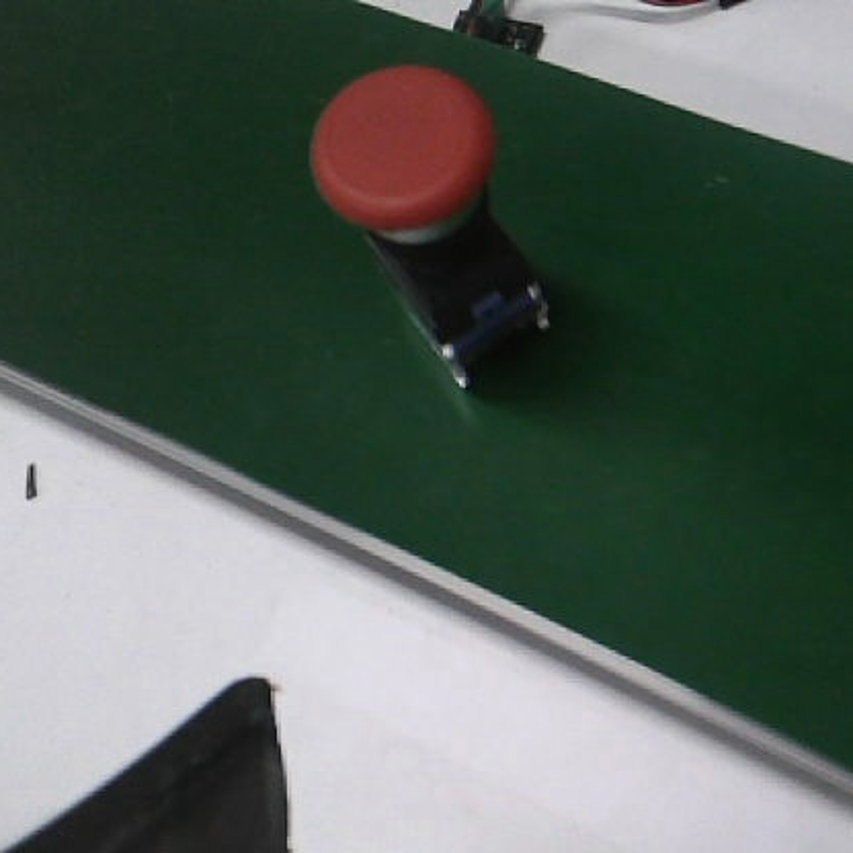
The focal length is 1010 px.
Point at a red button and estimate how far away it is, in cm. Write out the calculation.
Pixel: (402, 138)
Endpoints: (312, 148), (493, 148)
Size in the image = 493 - 312 = 181 px
True size: about 3.6 cm
Depth = focal length * true size / size in the image = 1010 * 3.6 / 181 = 20.1 cm
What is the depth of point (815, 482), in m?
0.25
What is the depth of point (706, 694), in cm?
23.5
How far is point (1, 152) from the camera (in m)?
0.31
